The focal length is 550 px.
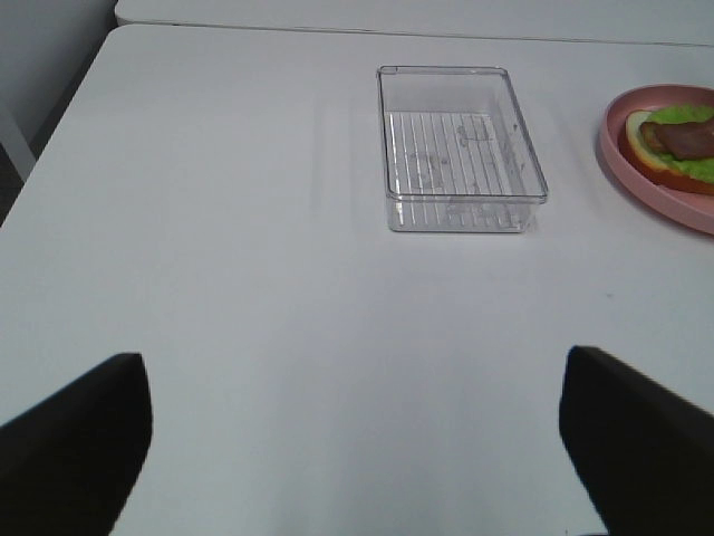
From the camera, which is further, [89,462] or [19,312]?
[19,312]

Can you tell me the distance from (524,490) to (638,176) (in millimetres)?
307

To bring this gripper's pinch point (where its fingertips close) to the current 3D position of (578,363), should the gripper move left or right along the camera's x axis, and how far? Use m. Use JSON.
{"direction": "right", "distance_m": 0.046}

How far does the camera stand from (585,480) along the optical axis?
112 mm

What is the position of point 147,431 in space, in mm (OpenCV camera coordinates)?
(-45, 41, 119)

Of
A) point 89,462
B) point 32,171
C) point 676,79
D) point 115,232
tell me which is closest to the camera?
point 89,462

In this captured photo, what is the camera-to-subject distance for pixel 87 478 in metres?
0.10

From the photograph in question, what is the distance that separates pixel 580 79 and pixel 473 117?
157mm

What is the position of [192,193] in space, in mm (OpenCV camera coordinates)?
(-147, -45, 501)

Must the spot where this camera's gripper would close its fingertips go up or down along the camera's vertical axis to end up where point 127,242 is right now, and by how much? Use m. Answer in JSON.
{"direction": "up", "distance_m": 0.032}

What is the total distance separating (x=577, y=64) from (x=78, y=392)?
0.70 metres

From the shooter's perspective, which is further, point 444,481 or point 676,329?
point 676,329

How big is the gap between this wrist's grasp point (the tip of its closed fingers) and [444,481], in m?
0.26

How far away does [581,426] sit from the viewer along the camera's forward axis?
112mm

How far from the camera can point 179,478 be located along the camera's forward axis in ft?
1.12

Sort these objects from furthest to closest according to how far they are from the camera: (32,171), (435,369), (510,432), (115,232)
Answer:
(32,171) > (115,232) > (435,369) > (510,432)

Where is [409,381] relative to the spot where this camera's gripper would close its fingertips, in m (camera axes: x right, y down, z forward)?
(0.039, 0.066, 0.269)

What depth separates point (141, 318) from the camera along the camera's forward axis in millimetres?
414

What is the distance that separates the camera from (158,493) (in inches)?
13.17

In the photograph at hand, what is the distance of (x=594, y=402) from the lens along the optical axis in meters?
0.11

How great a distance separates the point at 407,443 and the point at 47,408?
11.81 inches

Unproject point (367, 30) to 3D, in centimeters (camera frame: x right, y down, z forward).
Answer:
(1.6, -27.0, 70.3)

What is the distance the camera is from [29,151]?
0.56 meters

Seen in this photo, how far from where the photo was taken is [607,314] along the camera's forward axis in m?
0.43

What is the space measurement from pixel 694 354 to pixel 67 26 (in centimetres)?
71.6

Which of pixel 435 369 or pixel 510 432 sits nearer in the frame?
pixel 510 432

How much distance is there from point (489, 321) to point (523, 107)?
0.956 feet
